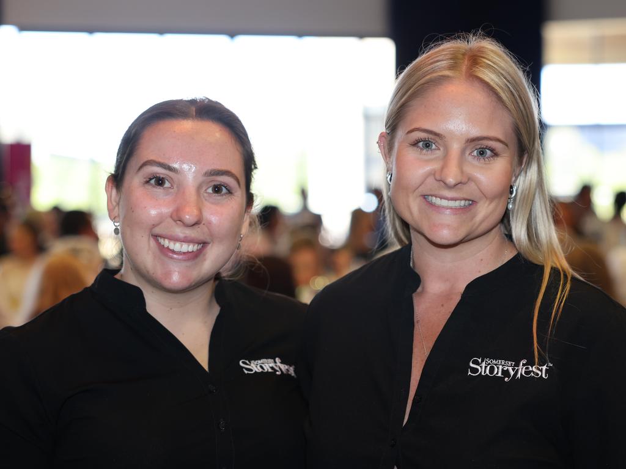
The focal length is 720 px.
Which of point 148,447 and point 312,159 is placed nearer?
point 148,447

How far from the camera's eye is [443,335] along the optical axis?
1797 millimetres

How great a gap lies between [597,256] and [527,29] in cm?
346

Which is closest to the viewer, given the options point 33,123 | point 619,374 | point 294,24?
point 619,374

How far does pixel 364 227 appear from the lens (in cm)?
634

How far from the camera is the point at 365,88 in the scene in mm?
10734

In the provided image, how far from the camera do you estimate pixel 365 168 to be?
10961 mm

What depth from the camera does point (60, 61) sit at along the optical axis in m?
9.12

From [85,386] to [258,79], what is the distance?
7722 mm

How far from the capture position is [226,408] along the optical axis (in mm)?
1876

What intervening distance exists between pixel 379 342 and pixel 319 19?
22.7 ft

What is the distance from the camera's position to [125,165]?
1.98 m

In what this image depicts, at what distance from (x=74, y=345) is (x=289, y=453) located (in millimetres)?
628

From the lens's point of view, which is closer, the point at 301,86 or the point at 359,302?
the point at 359,302

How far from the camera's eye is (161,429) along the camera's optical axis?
5.84 feet

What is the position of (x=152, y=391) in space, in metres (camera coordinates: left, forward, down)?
(0.41, 1.83, 0.40)

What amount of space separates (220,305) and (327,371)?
393 millimetres

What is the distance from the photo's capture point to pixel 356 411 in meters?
1.85

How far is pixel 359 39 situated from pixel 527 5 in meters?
2.24

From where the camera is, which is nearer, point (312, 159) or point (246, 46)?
point (246, 46)

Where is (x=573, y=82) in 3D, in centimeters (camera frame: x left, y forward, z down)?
(-414, 1148, -242)

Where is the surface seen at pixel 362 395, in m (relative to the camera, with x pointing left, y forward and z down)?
(-0.13, 1.86, 0.42)

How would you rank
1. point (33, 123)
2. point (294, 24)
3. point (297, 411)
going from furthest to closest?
point (33, 123), point (294, 24), point (297, 411)
